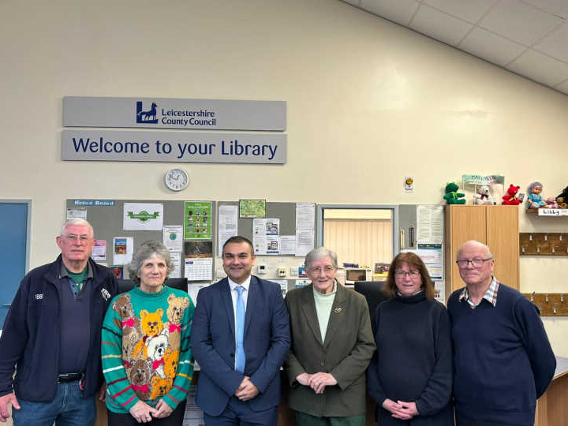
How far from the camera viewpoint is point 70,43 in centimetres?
472

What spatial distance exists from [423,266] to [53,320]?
1884 millimetres

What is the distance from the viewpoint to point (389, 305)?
88.4 inches

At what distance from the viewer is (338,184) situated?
472 cm

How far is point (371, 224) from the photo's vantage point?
814cm

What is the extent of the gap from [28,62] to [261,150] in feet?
8.96

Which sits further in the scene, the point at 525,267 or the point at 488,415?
the point at 525,267

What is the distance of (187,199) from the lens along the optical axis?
15.3 ft

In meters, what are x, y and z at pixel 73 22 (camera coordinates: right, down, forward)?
(-2.34, -2.12, 4.74)

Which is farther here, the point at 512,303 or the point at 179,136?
the point at 179,136

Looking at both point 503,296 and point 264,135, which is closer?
point 503,296

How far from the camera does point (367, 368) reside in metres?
2.19

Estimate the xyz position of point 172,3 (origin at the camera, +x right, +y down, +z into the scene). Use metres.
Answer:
(-1.27, -2.38, 4.80)

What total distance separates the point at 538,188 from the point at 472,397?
3.51 metres

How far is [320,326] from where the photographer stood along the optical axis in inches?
87.1

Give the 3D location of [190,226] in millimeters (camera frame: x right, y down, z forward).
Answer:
(-1026, 143, 4636)

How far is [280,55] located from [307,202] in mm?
1703

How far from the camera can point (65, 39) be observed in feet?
15.5

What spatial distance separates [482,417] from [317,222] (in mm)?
2936

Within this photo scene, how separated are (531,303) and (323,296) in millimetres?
1026

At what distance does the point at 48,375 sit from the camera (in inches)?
80.6
